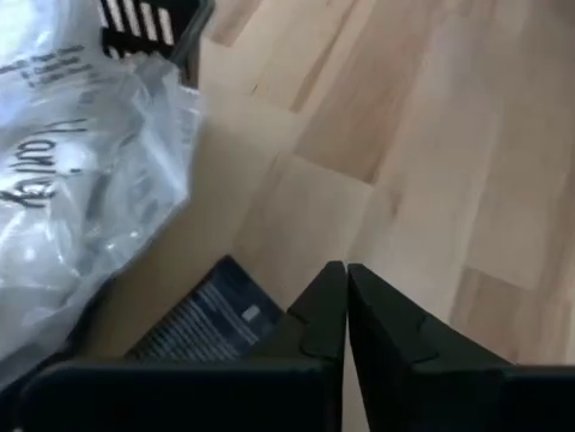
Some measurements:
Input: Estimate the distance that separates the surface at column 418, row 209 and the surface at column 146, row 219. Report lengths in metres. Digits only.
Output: 0.111
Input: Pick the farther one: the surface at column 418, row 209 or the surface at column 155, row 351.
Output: surface at column 418, row 209
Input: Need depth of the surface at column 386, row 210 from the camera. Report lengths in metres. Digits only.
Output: 0.163
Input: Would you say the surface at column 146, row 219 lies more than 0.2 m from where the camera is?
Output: No
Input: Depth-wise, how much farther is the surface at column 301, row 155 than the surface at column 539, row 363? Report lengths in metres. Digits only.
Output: 0.036
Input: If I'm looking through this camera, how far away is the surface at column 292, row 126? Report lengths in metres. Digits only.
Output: 0.180
